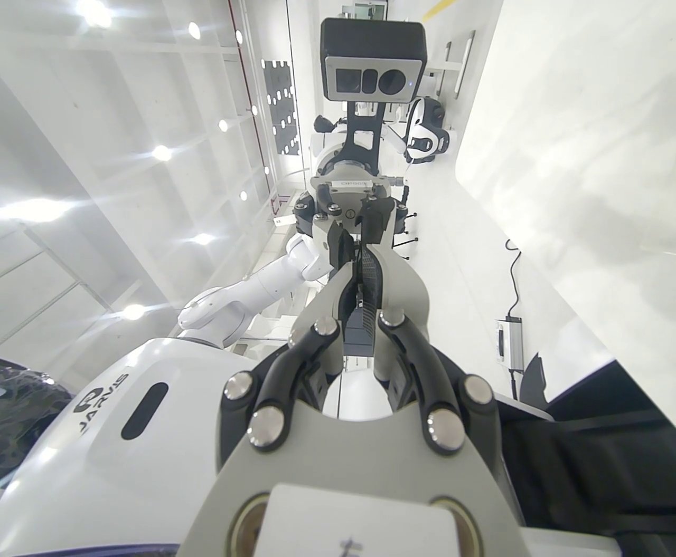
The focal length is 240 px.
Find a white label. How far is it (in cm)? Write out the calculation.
Position in the image: (306, 521)
Edge pixels: (263, 520), (453, 520)
Apparent size = 453 − 263 = 190 px
Actual size ≈ 3.8 cm
Distance from the camera = focal length × actual size / apparent size = 240 × 3.8 / 190 = 4.8 cm
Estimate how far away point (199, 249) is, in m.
5.12
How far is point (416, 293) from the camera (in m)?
0.10
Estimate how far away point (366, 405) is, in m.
0.33
